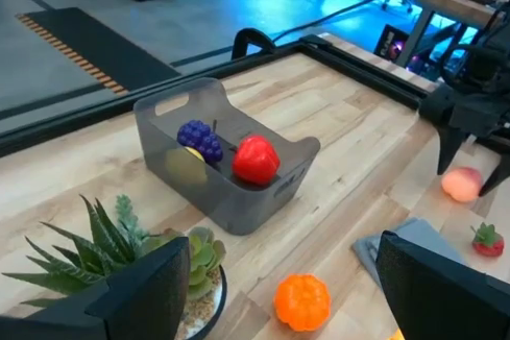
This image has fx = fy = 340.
(1) Going sideways, which direction moves the gripper away from the red fruit at x=489, y=241: right or left?
Solution: Left.
(2) To narrow the gripper's gap from the grey cloth at x=415, y=229, is a move to the left or to the right needed?
Solution: Right.
